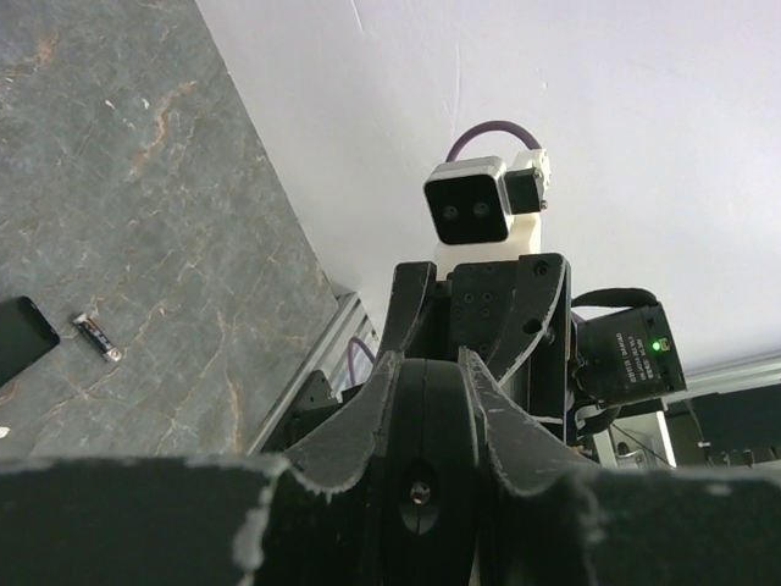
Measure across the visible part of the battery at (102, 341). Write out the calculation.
Real size ~ 4.2 cm
Endpoints: (78, 316), (119, 359)
Apparent size = sqrt((119 - 78)**2 + (359 - 316)**2) = 59 px
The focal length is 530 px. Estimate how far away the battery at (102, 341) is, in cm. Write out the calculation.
Distance = focal length * real size / apparent size = 530 * 4.2 / 59 = 37.7 cm
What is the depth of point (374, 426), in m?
0.09
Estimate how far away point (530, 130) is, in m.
0.70
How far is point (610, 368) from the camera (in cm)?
30.3
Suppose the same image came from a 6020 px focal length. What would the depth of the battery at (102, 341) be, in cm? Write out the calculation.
Distance = focal length * real size / apparent size = 6020 * 4.2 / 59 = 428.5 cm
